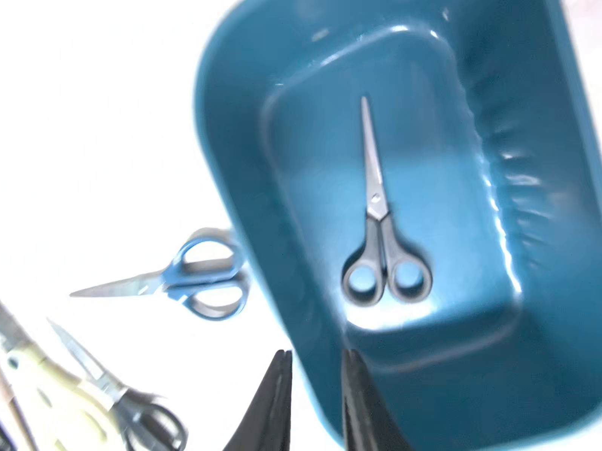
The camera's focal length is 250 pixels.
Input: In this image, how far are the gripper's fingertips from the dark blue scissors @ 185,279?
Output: 152mm.
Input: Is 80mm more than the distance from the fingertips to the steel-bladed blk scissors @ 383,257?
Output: No.
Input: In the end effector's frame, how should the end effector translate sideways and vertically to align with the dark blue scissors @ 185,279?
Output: Left by 104mm, down by 45mm.
